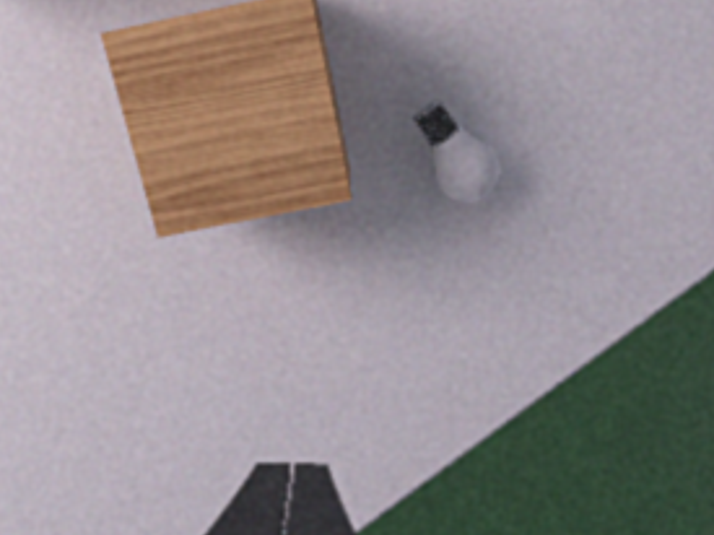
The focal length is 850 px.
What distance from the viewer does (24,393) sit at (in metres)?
0.325

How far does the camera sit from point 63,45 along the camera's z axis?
0.292 metres

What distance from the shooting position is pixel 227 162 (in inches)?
9.63

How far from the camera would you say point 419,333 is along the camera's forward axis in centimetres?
32.0

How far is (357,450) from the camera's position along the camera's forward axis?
0.333 metres

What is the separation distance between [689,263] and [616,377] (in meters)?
0.796

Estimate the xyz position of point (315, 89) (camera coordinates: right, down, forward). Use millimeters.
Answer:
(-11, -49, 240)

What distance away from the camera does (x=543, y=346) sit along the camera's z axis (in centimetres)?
32.2

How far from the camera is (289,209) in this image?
248 millimetres

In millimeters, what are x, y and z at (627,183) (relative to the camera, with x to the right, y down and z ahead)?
(96, -30, 306)

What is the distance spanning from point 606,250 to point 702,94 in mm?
61

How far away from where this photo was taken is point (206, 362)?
0.323 metres
